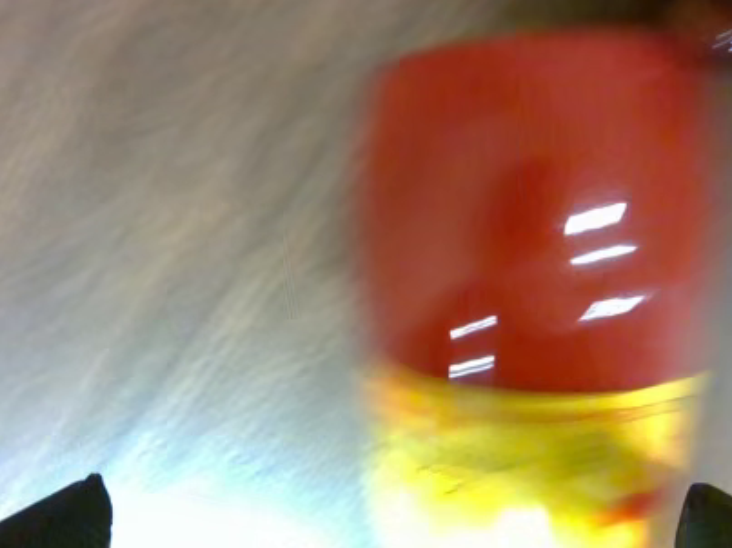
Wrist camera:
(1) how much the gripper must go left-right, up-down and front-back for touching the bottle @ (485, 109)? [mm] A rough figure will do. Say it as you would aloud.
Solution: right nineteen millimetres / up fifty-six millimetres / forward fifty-six millimetres
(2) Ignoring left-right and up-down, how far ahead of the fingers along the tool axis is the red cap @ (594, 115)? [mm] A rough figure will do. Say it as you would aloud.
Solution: fifty-two millimetres
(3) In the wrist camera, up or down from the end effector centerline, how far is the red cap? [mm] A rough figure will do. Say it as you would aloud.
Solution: up fifty-five millimetres
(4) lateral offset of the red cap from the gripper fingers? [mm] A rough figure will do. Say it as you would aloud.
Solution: right forty millimetres
